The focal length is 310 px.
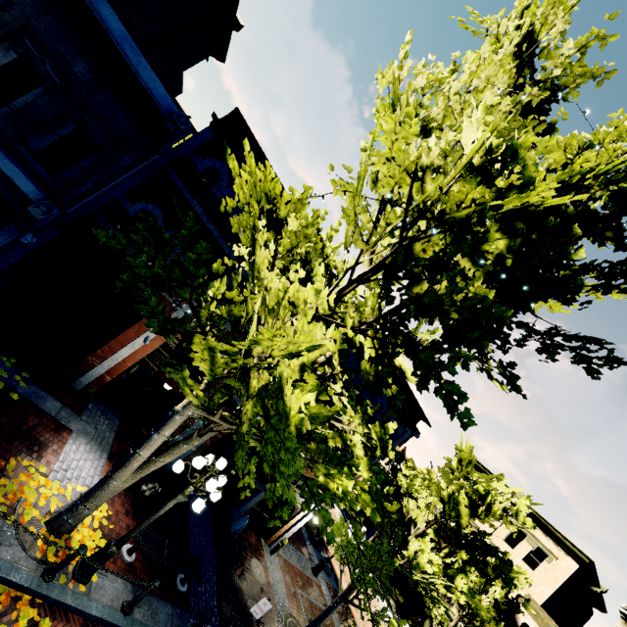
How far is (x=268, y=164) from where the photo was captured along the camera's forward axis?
21.8ft

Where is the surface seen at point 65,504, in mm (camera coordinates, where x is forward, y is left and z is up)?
(7059, 5592, -4290)

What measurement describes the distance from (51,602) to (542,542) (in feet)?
113

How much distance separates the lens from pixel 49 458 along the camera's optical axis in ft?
25.6

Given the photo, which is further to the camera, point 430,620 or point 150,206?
point 430,620

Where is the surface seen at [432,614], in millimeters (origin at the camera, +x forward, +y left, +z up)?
(22297, -8466, -21426)

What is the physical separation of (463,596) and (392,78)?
50.0 ft

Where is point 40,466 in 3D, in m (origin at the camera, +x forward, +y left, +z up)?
(7.41, 6.45, -3.63)

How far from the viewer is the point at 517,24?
6.53 metres

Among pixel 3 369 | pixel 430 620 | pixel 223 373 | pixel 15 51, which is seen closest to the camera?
pixel 223 373

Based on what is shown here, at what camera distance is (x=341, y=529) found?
486 inches

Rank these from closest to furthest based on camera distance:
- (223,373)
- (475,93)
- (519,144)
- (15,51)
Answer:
(519,144) < (223,373) < (475,93) < (15,51)

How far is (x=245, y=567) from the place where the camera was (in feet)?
39.6

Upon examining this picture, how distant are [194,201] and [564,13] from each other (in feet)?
32.0

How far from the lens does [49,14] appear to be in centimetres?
705

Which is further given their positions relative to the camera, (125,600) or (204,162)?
(204,162)

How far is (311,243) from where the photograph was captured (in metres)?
8.41

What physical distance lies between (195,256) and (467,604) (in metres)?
30.3

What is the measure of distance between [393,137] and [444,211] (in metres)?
1.50

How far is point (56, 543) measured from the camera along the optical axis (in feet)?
19.6

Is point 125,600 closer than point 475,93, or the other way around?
point 475,93

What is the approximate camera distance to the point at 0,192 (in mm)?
7527

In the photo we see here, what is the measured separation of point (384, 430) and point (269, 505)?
4688mm
